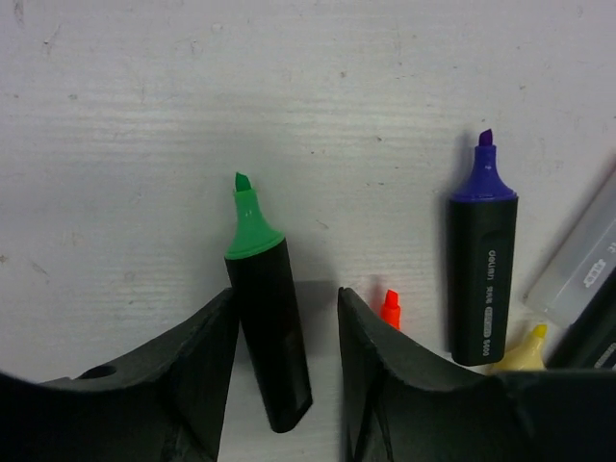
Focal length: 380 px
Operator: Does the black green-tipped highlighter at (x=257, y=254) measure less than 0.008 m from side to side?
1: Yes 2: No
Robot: 2
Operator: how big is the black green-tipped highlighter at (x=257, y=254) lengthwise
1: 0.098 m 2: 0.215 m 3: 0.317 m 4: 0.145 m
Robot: 1
